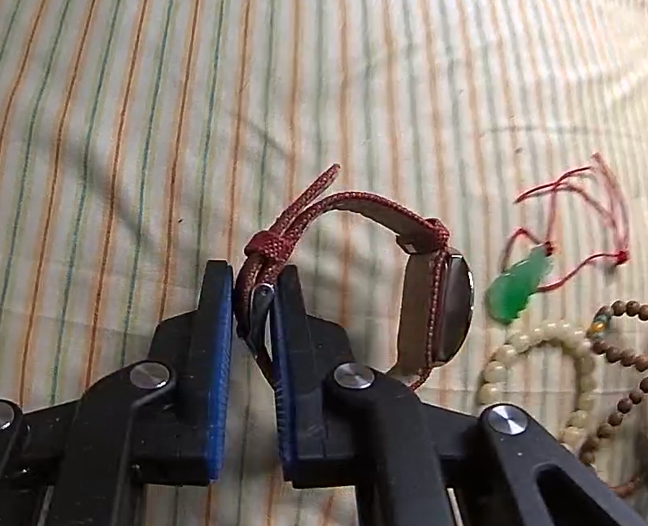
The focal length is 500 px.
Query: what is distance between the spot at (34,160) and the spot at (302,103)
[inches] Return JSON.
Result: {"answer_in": 3.5}
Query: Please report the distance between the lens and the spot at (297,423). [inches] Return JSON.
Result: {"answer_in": 3.0}
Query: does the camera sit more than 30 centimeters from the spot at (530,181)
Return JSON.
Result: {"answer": false}
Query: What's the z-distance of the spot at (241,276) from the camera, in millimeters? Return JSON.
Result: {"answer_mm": 117}
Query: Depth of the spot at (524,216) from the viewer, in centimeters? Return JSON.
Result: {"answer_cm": 18.6}
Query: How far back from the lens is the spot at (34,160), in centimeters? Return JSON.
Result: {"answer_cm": 13.0}
